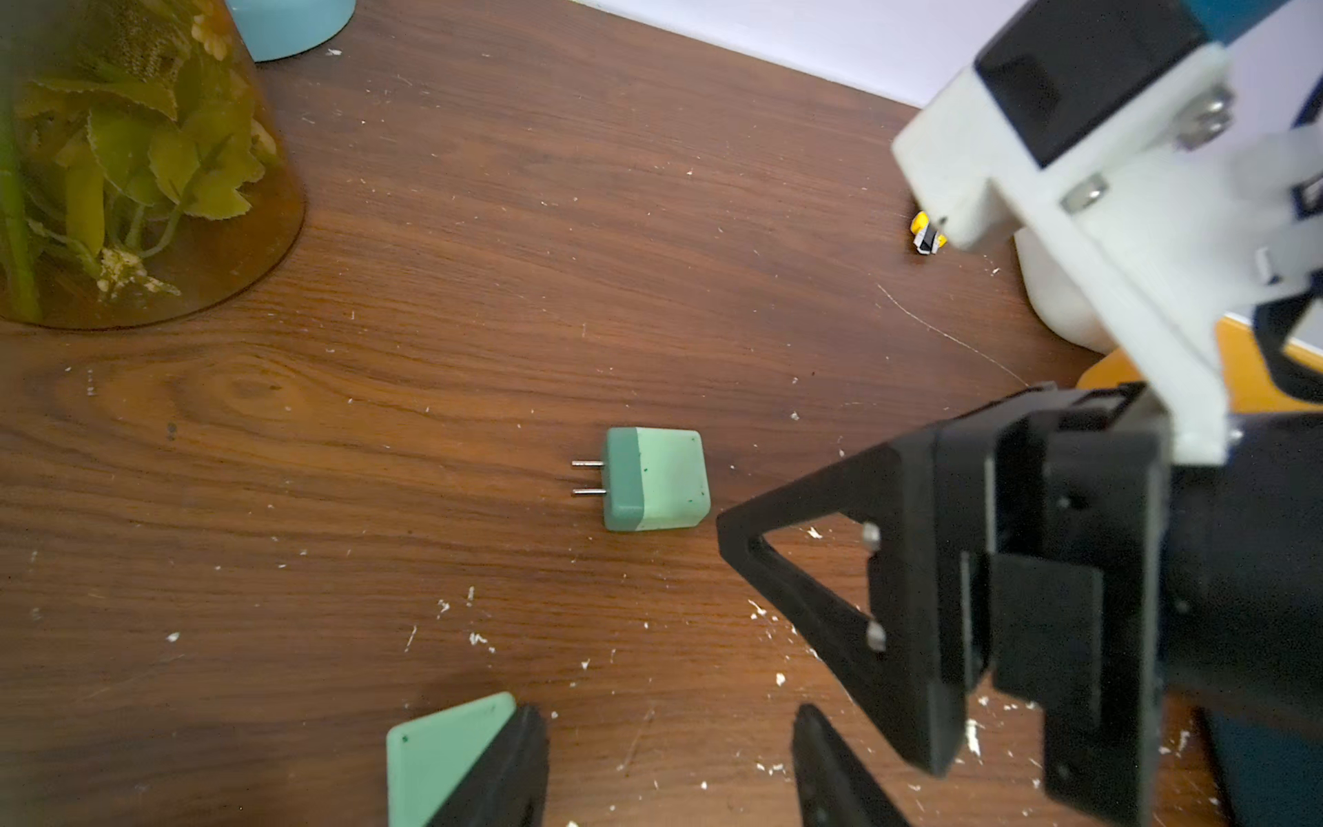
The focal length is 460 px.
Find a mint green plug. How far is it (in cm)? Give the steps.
Pixel: (654, 469)
Edge pixels: (602, 479), (707, 479)
Apparent span = 707 − 602 = 105 px
Actual span ≈ 4.8 cm
Distance from the camera = focal length × actual span / apparent span = 460 × 4.8 / 105 = 21.0 cm
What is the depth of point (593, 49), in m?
0.38
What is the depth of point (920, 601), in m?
0.09
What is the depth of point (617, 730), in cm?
18.9
